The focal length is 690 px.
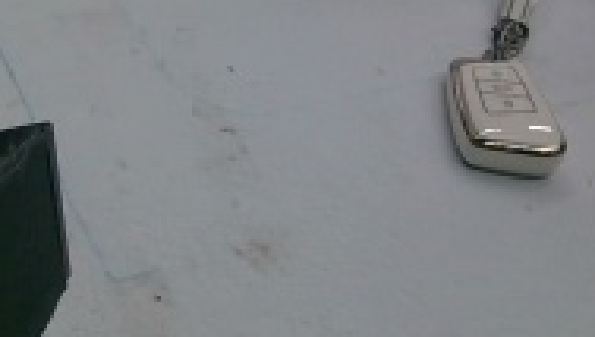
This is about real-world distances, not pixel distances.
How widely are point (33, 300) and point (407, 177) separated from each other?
180 millimetres

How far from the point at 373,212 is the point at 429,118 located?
0.217 feet

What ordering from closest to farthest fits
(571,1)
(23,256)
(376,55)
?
(23,256)
(376,55)
(571,1)

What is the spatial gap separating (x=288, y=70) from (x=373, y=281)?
109 mm

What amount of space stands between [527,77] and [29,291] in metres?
0.251

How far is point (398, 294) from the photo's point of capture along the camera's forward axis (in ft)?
0.676

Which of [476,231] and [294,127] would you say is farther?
[294,127]

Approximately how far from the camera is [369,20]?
13.02 inches

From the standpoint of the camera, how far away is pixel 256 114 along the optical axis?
10.07 inches

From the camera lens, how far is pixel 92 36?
27.2 cm

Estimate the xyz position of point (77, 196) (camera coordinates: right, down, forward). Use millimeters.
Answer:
(-66, 8, 208)

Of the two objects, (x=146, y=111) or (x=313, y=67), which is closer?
(x=146, y=111)

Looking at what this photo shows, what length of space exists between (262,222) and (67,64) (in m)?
0.100

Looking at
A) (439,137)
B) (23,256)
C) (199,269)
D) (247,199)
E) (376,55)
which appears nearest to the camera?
(23,256)

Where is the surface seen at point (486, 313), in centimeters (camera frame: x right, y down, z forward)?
(5.7, 4.3, 20.8)

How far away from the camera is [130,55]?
0.268 m

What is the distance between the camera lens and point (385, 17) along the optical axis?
13.24 inches

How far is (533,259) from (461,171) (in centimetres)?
4.4

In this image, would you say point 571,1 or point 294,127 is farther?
point 571,1

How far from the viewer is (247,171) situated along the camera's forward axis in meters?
0.232

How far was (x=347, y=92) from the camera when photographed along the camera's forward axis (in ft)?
0.915

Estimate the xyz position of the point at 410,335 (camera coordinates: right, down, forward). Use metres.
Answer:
(0.032, 0.047, 0.196)

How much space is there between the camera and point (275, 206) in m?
0.223
